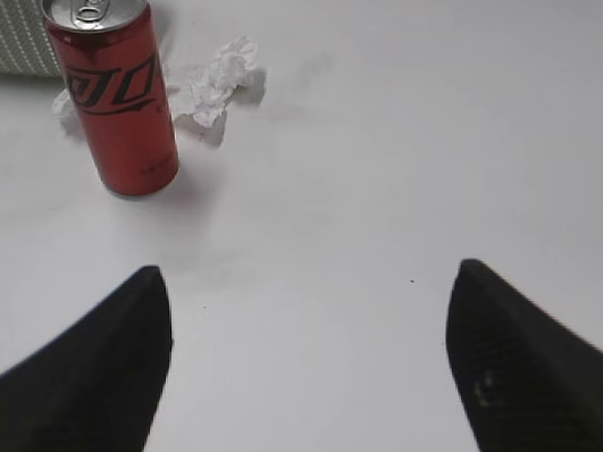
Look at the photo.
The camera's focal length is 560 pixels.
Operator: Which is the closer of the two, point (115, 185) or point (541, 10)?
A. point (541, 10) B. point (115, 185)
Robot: B.
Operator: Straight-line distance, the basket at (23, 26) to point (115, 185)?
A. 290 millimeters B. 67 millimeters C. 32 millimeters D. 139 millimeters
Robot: D.
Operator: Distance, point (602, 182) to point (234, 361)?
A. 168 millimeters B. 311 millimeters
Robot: B.
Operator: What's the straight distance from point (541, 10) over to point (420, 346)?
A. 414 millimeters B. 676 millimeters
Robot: A.
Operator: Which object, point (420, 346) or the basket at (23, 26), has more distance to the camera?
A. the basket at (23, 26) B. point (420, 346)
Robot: A.
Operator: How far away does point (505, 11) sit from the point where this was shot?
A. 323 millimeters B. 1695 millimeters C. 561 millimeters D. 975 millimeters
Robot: C.
